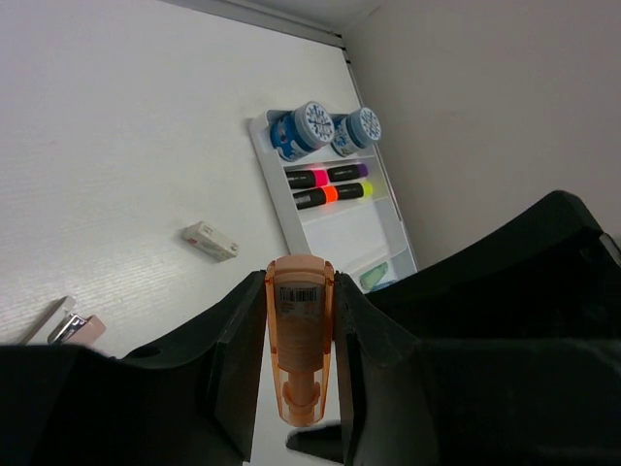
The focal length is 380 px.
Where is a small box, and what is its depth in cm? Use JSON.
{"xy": [199, 235], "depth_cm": 40.2}
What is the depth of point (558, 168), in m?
0.690
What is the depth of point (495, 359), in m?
0.033
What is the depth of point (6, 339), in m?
0.284
